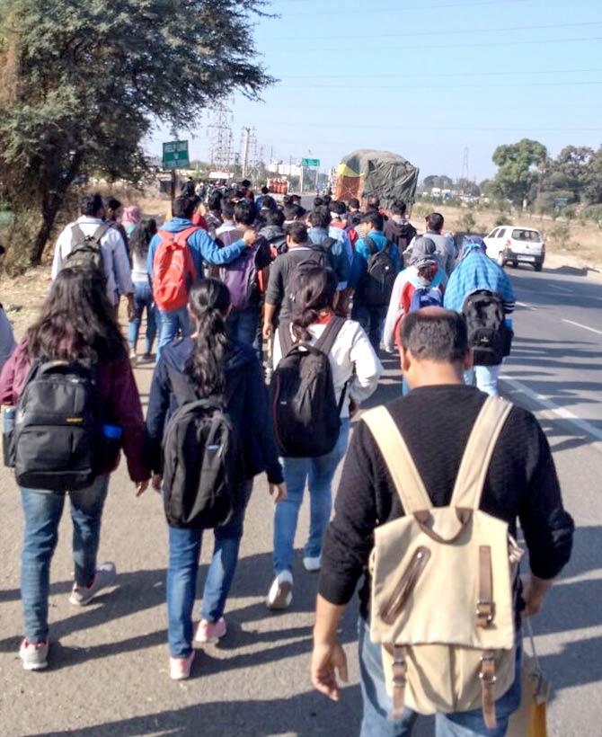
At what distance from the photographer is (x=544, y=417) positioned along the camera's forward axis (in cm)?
970

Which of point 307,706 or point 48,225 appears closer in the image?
point 307,706

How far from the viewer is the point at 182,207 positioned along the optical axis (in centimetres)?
839

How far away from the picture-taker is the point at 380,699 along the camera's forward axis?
2.67 metres

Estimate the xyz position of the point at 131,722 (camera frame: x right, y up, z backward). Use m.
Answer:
(-0.69, -1.44, -3.78)

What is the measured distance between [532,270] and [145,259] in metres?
28.3

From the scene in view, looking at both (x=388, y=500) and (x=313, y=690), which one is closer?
(x=388, y=500)

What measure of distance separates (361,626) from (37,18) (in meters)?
19.1

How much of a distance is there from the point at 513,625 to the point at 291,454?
2.41m

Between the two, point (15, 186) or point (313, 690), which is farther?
point (15, 186)

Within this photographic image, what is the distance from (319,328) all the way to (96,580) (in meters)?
1.74

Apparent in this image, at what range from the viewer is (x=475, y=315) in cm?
750

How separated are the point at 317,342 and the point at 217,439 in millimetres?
1074

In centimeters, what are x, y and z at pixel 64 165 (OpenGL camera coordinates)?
(-547, 468, -2147)

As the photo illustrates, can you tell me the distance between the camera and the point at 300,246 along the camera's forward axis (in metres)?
8.28

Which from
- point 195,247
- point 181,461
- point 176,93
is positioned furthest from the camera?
point 176,93

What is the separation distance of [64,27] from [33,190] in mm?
3976

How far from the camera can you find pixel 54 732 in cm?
368

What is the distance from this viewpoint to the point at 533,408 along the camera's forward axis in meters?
10.0

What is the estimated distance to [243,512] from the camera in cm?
420

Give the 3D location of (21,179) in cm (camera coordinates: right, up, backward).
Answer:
(-641, 433, -2127)

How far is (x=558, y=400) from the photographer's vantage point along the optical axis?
1064 cm

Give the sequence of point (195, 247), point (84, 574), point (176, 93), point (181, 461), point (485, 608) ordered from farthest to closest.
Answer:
point (176, 93) → point (195, 247) → point (84, 574) → point (181, 461) → point (485, 608)
